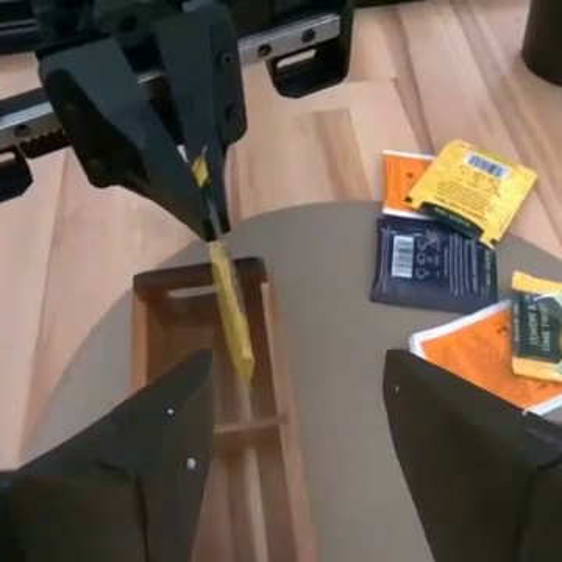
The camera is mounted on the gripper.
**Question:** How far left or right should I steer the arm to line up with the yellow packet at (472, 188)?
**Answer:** right by 13.4 centimeters

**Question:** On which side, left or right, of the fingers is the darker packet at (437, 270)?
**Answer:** right

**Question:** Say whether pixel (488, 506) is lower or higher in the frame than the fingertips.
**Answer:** lower

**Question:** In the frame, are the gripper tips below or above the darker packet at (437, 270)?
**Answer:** below

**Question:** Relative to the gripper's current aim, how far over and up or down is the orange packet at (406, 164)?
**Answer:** right by 9.6 centimeters, up by 0.8 centimeters

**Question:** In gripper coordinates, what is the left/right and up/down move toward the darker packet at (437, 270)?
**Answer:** right by 10.2 centimeters, down by 4.8 centimeters

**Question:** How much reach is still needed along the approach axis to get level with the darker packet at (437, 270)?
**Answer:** approximately 20.3 centimeters

